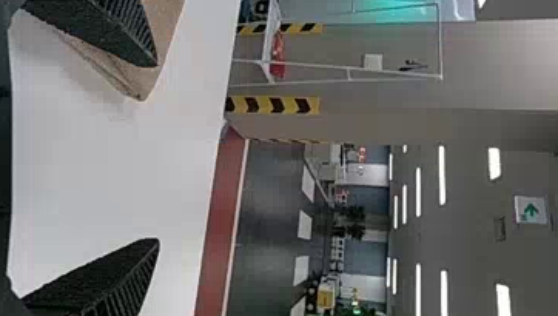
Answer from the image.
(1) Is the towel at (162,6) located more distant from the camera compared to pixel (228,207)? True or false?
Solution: False.
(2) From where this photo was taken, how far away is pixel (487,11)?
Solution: 13.1 ft.
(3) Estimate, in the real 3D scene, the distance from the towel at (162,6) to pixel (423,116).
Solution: 7.3 ft.
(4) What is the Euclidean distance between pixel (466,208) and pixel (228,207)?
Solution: 12.5 ft.
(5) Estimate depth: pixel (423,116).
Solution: 7.6 ft.
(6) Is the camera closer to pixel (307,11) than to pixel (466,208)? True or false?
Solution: True.
